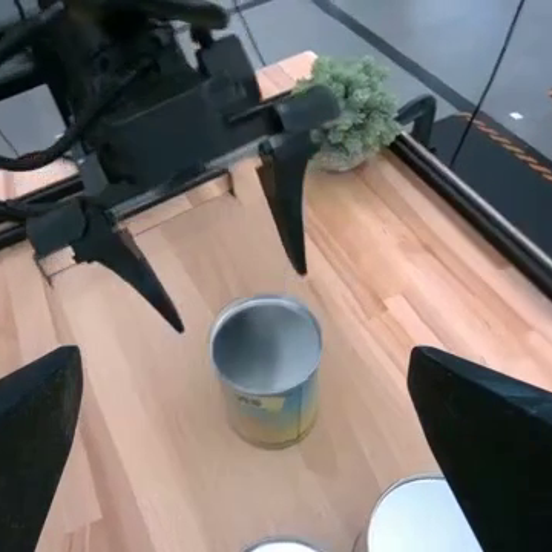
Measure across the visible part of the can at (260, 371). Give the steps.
Actual size ≈ 5.6 cm
Opposite edges: (216, 371), (316, 371)
Size in pixels = 316 - 216 = 100 px
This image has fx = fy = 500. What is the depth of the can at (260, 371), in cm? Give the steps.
Depth = focal length × actual size / size in pixels = 500 × 5.6 / 100 = 28.0 cm
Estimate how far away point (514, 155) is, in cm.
180.3
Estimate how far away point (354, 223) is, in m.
0.650
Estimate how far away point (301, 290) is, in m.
0.423
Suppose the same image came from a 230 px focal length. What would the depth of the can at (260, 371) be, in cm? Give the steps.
Depth = focal length × actual size / size in pixels = 230 × 5.6 / 100 = 12.9 cm
